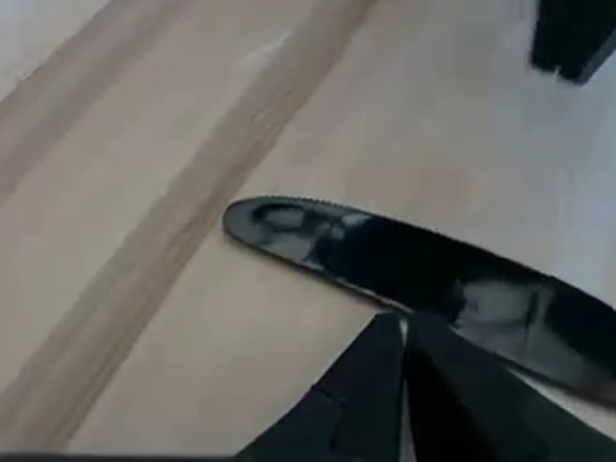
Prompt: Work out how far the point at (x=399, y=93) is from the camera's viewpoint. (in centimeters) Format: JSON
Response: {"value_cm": 13.3}

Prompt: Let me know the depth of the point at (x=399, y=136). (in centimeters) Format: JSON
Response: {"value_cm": 12.8}

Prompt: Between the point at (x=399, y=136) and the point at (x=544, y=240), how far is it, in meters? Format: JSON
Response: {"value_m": 0.037}

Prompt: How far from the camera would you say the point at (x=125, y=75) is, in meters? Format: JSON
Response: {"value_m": 0.133}

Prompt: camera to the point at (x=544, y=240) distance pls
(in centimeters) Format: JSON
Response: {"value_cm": 11.5}

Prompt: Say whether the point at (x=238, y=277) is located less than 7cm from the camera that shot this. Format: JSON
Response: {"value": false}

